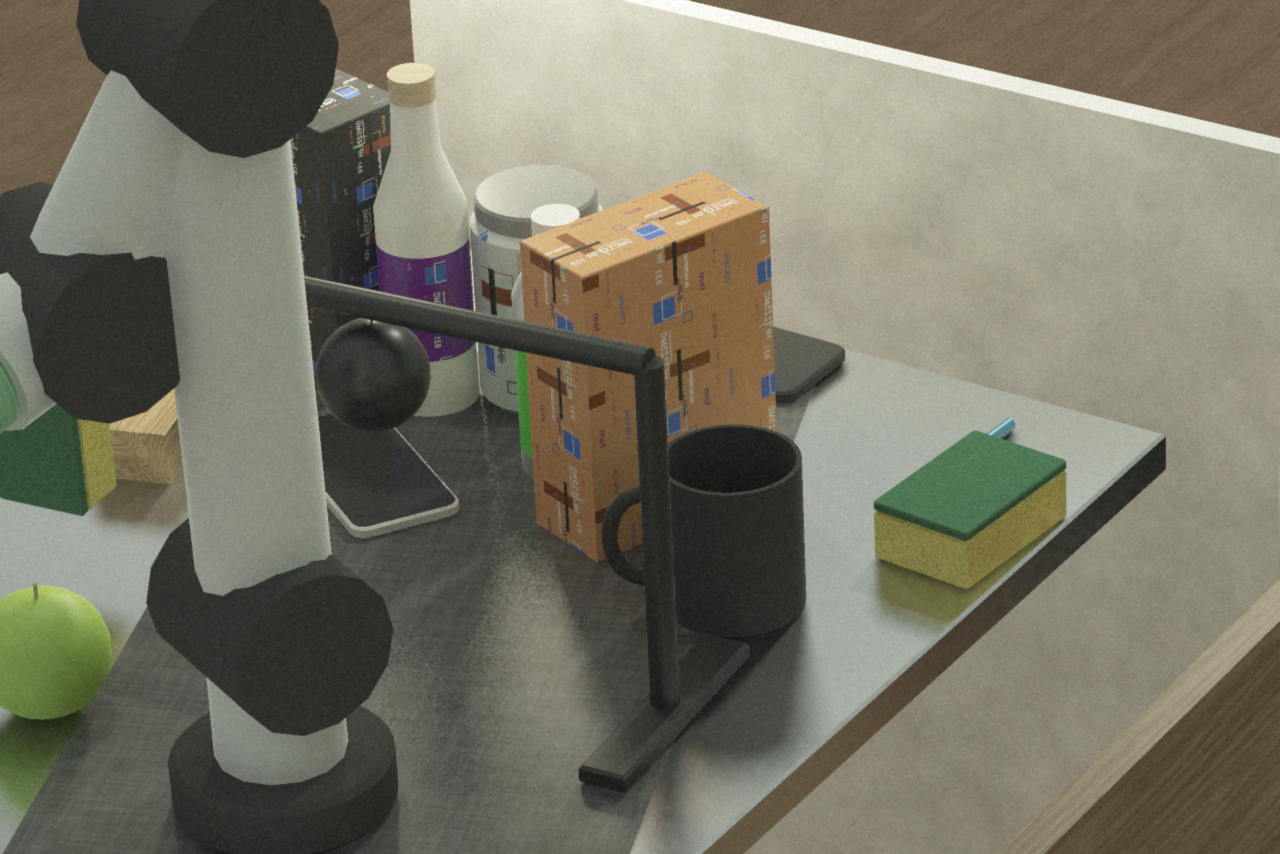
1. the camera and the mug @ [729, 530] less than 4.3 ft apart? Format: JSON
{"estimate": false}
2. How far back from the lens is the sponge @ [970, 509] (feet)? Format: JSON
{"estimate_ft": 10.1}
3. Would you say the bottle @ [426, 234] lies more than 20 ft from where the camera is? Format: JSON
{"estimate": false}
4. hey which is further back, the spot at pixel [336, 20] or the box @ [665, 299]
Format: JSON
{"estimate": "spot at pixel [336, 20]"}
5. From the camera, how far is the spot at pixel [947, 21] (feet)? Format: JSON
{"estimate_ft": 18.9}
